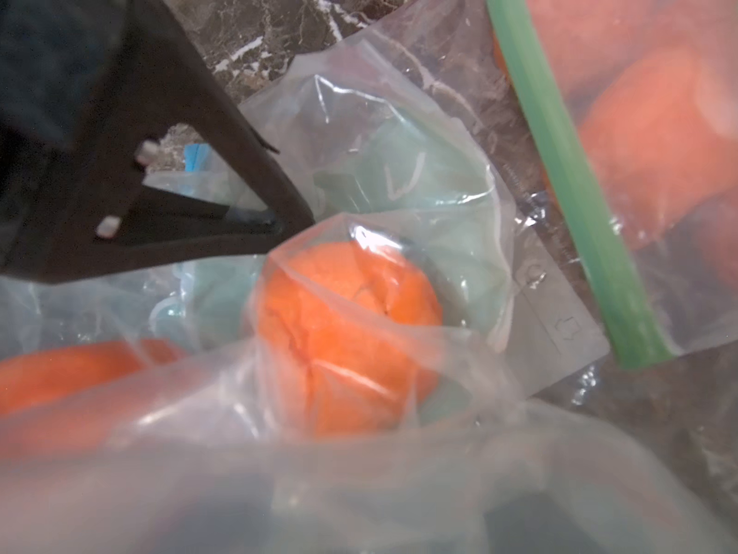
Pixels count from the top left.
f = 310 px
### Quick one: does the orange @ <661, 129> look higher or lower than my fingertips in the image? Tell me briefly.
The orange @ <661, 129> is higher in the image.

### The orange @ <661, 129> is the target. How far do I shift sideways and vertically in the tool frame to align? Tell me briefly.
Move the gripper 0.086 m right and 0.083 m up.

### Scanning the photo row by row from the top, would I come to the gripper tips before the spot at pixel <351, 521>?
Yes.

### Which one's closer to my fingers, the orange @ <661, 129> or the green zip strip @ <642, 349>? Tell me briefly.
It would be the green zip strip.

